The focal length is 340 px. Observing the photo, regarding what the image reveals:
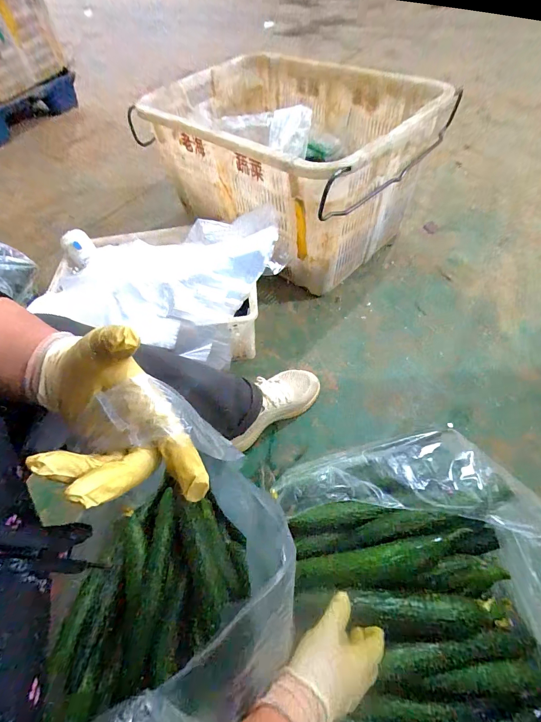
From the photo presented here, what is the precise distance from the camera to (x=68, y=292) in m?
0.810

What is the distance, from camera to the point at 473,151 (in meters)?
1.424

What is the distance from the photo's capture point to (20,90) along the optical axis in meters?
1.562

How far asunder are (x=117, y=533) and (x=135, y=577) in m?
0.066

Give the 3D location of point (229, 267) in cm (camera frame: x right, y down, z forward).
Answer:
(-8.1, -18.3, 67.4)

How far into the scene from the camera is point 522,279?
0.915 m

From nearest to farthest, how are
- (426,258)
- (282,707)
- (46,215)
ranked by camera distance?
(282,707) < (426,258) < (46,215)

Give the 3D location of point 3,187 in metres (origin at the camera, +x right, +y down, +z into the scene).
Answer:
(-1.155, -0.751, 1.484)

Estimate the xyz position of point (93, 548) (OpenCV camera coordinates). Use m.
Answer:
(-0.256, 0.271, 0.495)

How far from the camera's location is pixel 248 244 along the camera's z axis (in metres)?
0.683

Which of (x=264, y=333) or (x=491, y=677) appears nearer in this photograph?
(x=491, y=677)

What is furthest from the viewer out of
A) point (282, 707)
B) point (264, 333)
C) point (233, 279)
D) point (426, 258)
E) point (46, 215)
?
point (46, 215)

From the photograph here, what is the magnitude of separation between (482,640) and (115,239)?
1026mm

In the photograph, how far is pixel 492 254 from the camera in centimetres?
95.6

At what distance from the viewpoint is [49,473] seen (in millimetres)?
211

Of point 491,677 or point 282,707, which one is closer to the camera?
point 282,707

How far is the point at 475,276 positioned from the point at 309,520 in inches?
32.18

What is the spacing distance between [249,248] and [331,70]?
61.0cm

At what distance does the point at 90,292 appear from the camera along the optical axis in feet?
2.668

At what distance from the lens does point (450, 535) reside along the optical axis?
0.459m

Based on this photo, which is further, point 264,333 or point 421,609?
point 264,333

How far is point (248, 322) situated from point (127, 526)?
40.4cm

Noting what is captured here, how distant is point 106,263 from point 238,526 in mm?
658
